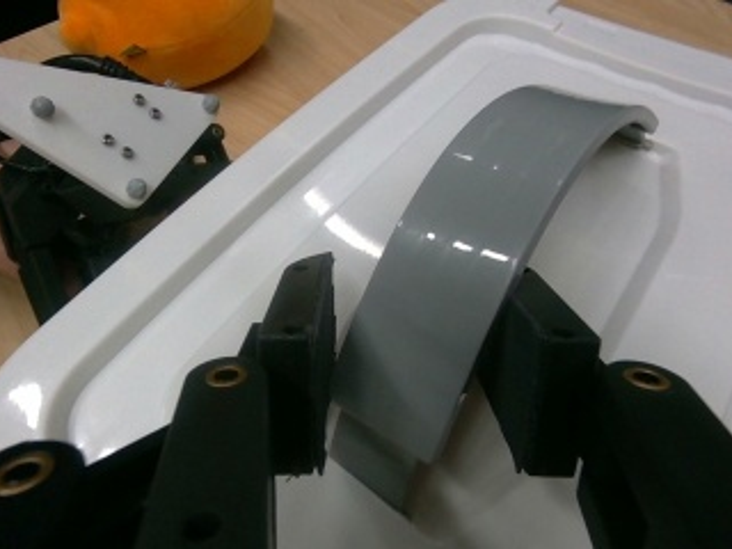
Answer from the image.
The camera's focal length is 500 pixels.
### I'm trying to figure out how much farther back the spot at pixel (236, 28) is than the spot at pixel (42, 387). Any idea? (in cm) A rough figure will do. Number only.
21

